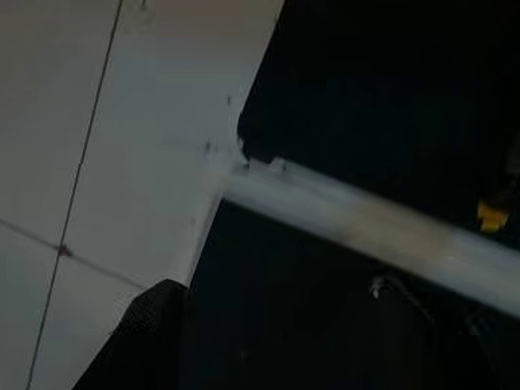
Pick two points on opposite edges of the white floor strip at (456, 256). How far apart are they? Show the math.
Actual span: about 6.9 cm
Opposite edges: (445, 285), (466, 232)
Apparent span = sqrt((466 - 445)^2 + (285 - 232)^2) = 57 px
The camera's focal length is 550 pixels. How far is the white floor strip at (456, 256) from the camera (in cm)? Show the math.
Depth = focal length * actual span / apparent span = 550 * 6.9 / 57 = 66.6 cm
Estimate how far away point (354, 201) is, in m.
0.64
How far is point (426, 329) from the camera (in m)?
0.08
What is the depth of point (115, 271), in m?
0.77
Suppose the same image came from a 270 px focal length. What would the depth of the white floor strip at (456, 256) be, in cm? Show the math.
Depth = focal length * actual span / apparent span = 270 * 6.9 / 57 = 32.7 cm
